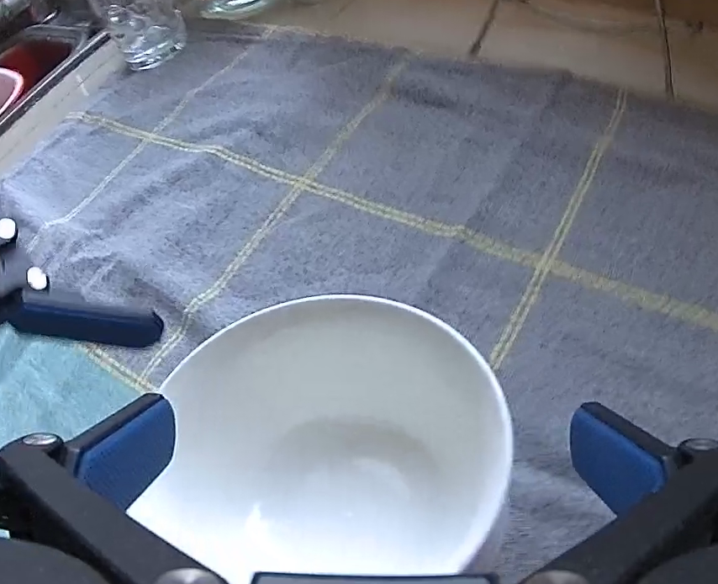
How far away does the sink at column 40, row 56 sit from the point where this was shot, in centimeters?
61.9

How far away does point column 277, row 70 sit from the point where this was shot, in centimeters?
45.5

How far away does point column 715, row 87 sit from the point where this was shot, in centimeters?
35.6

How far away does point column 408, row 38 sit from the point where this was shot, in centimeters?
44.9

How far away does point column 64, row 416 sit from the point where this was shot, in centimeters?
30.2

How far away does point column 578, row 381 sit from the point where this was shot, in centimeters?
25.7

